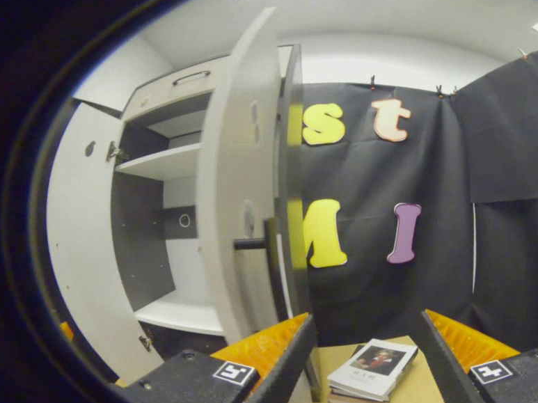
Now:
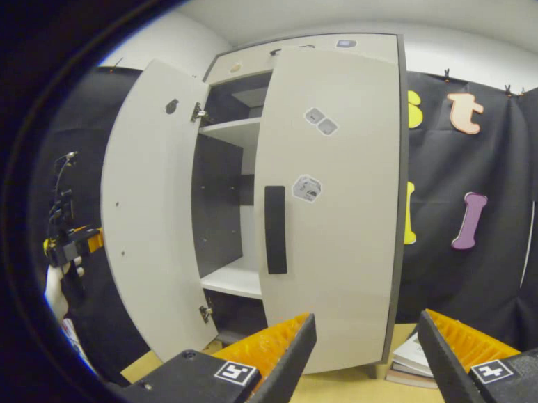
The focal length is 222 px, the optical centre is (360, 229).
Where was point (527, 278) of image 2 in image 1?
[479, 282]
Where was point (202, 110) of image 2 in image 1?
[117, 148]
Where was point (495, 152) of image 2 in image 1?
[426, 156]
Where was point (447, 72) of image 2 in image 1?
[372, 80]
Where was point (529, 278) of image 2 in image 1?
[481, 282]
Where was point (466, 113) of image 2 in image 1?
[392, 119]
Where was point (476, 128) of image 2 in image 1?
[403, 134]
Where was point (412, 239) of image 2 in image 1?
[340, 260]
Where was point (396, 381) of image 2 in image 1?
out of view
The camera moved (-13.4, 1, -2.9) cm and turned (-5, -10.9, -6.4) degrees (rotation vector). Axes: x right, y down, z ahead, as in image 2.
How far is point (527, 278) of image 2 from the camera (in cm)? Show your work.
Same point in image 1: (479, 282)
Lens distortion: too large to triangulate
Depth ≈ 89.1 cm
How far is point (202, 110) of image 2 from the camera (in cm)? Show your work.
Same point in image 1: (117, 148)
Lens distortion: too large to triangulate
Depth ≈ 37.8 cm
